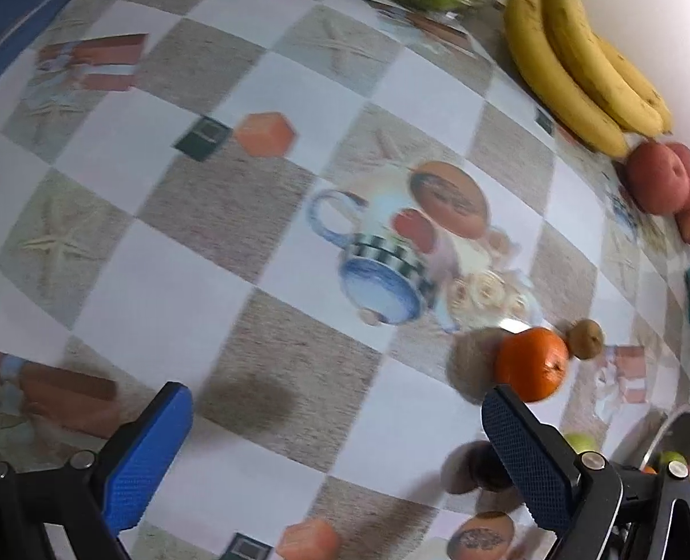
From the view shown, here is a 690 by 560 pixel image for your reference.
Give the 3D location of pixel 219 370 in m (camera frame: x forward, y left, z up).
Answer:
(0.138, 0.053, -0.038)

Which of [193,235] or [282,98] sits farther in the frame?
[282,98]

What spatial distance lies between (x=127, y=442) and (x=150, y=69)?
19.0 cm

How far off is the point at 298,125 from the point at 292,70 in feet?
0.133

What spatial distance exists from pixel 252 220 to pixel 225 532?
0.145 m

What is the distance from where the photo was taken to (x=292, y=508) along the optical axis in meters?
0.133

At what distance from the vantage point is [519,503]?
163 mm

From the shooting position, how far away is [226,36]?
16.6cm

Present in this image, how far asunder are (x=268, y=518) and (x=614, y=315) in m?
0.265

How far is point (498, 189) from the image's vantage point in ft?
0.638

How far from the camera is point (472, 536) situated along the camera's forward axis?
0.498 feet

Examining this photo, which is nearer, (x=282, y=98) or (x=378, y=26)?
(x=282, y=98)

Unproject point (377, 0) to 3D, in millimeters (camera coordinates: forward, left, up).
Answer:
(208, -27, 216)

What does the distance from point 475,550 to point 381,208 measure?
204 millimetres

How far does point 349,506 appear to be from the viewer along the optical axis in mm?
140

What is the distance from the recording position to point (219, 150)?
0.155m

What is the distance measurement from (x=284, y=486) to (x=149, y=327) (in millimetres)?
91

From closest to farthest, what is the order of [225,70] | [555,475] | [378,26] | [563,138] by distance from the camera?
[555,475] → [225,70] → [378,26] → [563,138]

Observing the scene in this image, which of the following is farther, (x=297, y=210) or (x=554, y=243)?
(x=554, y=243)

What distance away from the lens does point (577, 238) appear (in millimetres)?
208

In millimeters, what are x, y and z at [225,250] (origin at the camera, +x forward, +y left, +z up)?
(148, 53, 13)

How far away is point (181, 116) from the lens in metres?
0.153

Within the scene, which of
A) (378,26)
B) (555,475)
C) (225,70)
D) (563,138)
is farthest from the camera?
(563,138)
